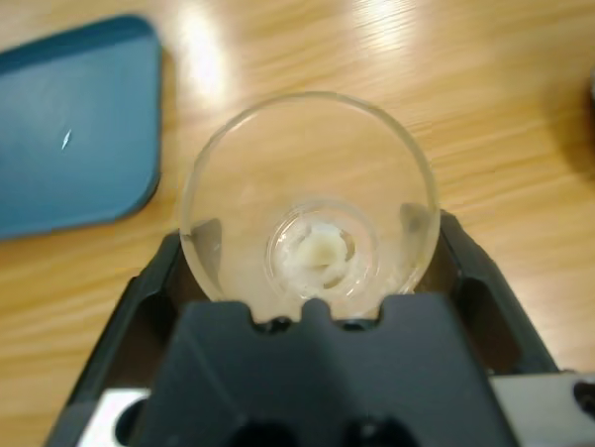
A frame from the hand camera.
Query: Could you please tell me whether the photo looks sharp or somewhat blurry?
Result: The photo looks somewhat blurry, with soft edges throughout.
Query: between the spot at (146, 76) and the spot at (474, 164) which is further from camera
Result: The spot at (146, 76)
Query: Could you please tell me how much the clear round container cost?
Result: I can't tell what the container cost from a photo.
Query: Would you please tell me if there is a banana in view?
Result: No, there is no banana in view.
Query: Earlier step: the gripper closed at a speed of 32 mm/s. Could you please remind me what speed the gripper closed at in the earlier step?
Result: The gripper closed at 32 mm/s.
